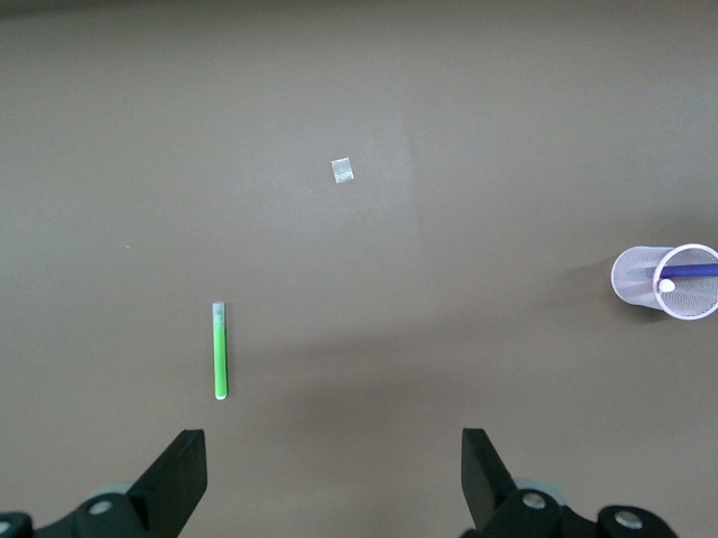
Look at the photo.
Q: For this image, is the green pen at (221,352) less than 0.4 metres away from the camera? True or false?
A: false
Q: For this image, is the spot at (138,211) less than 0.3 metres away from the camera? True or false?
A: false
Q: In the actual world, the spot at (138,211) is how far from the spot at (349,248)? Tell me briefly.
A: ~0.283 metres
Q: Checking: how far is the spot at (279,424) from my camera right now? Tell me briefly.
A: It's roughly 0.598 metres from the lens.
